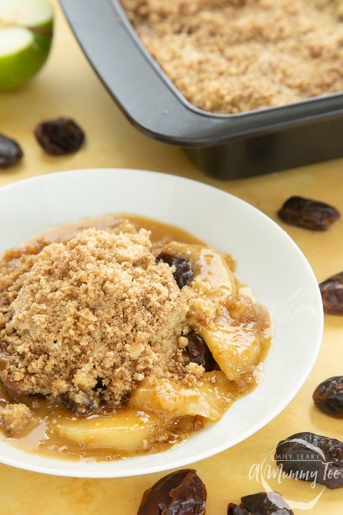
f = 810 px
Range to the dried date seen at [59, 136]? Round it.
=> I'd say 57 cm.
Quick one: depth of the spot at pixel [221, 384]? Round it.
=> 42 cm or so.
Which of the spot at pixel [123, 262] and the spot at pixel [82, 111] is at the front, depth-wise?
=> I'd say the spot at pixel [123, 262].
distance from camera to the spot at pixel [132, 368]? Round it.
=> Close to 41 cm.
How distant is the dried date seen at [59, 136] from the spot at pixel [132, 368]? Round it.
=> I'd say 22 cm.
